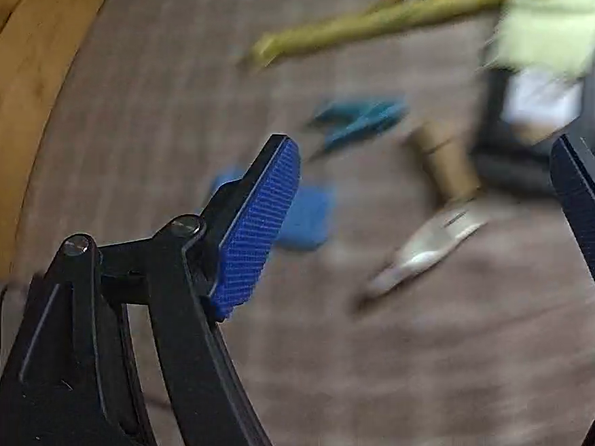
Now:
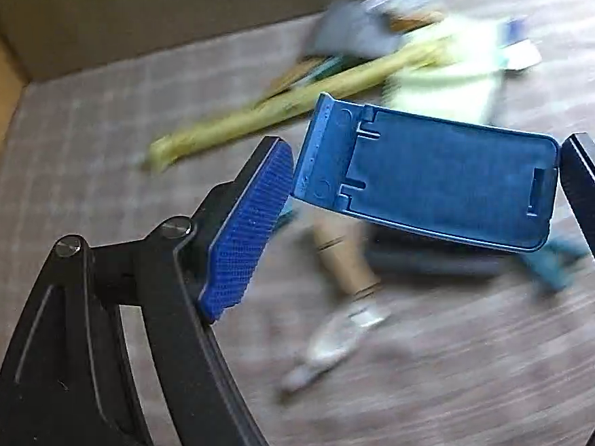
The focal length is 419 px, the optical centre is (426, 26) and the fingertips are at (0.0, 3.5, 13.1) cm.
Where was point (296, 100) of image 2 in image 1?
[410, 11]
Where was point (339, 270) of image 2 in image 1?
[441, 174]
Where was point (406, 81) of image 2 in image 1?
[520, 4]
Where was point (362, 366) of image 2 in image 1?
[450, 276]
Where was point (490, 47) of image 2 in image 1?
out of view
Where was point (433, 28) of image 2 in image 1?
out of view
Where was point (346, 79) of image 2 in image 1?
out of view
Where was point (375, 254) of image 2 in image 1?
[480, 160]
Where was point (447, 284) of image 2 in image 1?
[547, 197]
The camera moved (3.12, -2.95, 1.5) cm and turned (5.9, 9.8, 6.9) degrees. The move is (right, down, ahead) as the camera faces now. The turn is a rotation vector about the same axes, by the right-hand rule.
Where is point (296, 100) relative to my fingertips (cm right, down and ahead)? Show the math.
Same point in image 1: (410, 11)
Lens distortion: too large to triangulate
Depth ≈ 28.9 cm
Right of the camera ≈ -9.4 cm
Down from the camera ≈ 5.3 cm
Offset = (right, down, depth) − fingertips = (-9.4, 5.3, 28.9) − (0.0, 3.5, 13.1) = (-9.4, 1.8, 15.8) cm
Between the fingers? no
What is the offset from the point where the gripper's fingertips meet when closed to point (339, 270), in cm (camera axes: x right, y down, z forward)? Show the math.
Same point in image 1: (441, 174)
Lens distortion: too large to triangulate
Depth ≈ 20.2 cm
Right of the camera ≈ -4.9 cm
Down from the camera ≈ 13.6 cm
Offset = (right, down, depth) − fingertips = (-4.9, 13.6, 20.2) − (0.0, 3.5, 13.1) = (-4.9, 10.1, 7.1) cm
Between the fingers? no
